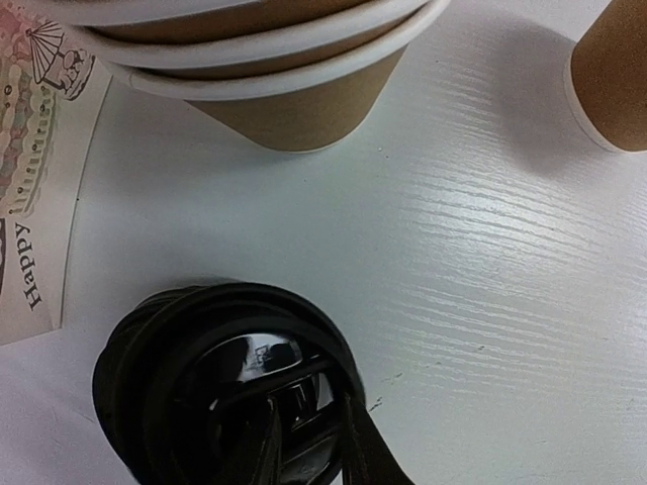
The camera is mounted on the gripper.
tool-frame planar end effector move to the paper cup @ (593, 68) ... Right by 4.9 inches and up by 4.4 inches
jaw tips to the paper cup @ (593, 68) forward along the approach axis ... 2.6 inches
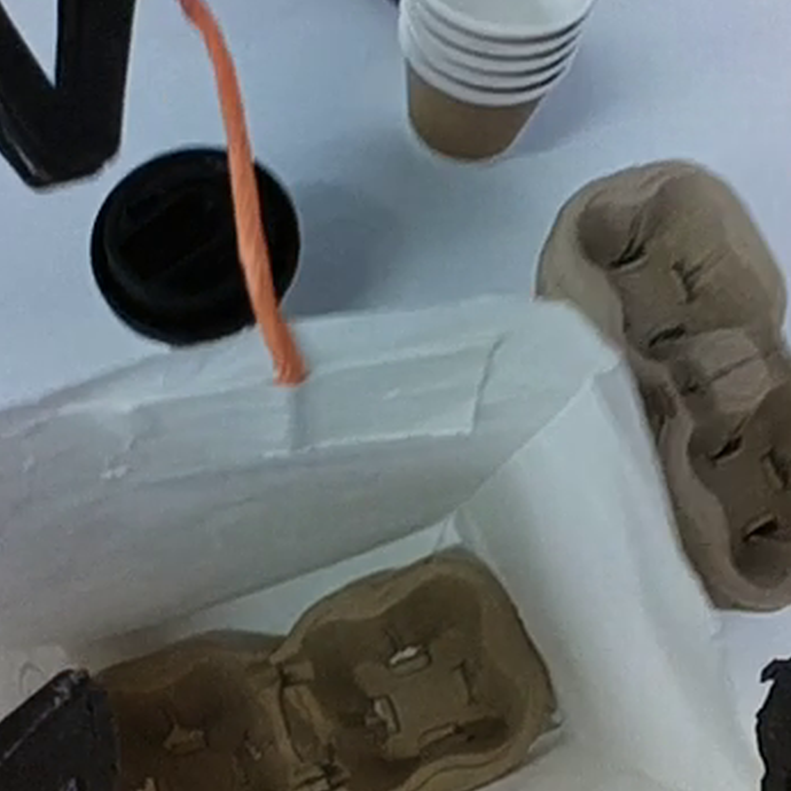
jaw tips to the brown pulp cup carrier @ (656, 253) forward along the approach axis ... 12.3 inches
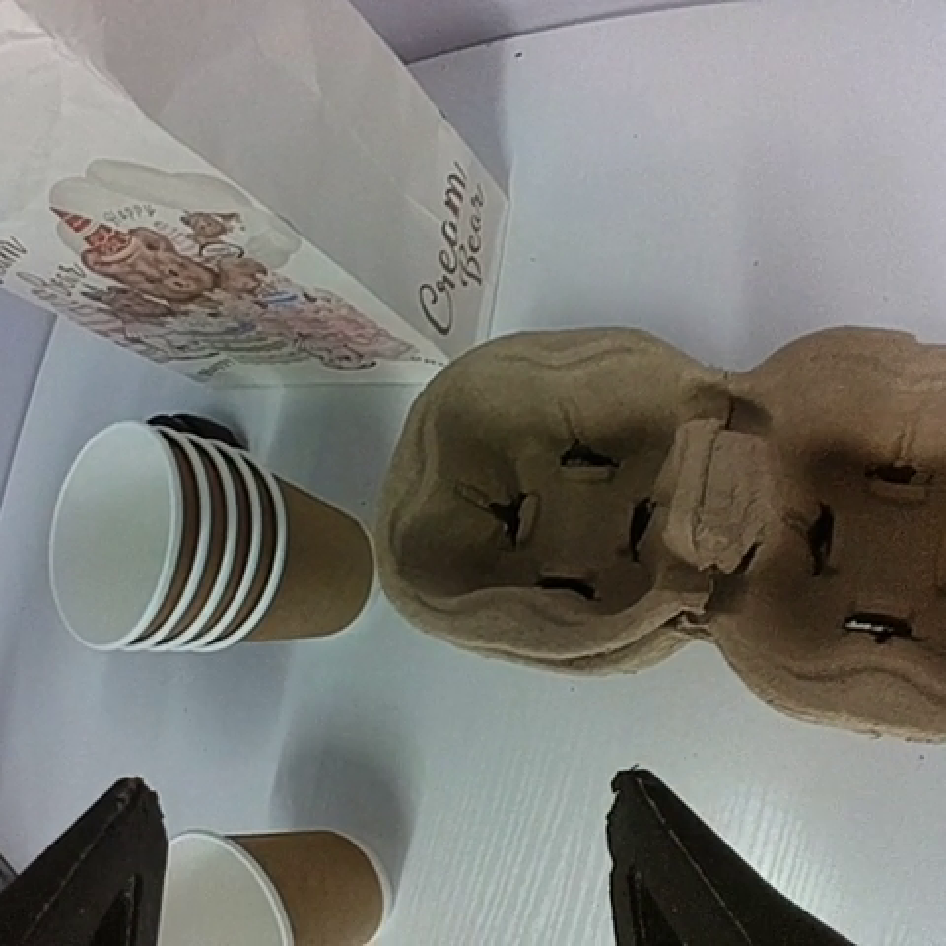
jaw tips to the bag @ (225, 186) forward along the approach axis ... 6.4 inches
